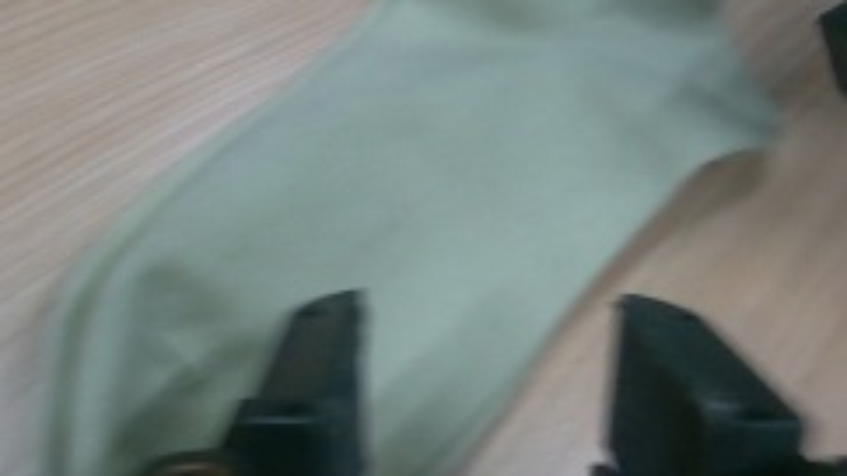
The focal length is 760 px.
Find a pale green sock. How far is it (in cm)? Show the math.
Location: (449, 176)
Opposite edges: (264, 112), (524, 372)
Size in the image = √((524 − 264)² + (372 − 112)²) = 368 px
Real size ≈ 7.8 cm
Depth = focal length × real size ÷ size in the image = 760 × 7.8 ÷ 368 = 16.1 cm
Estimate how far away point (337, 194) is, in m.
0.155
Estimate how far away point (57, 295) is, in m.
0.137
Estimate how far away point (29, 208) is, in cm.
14.2
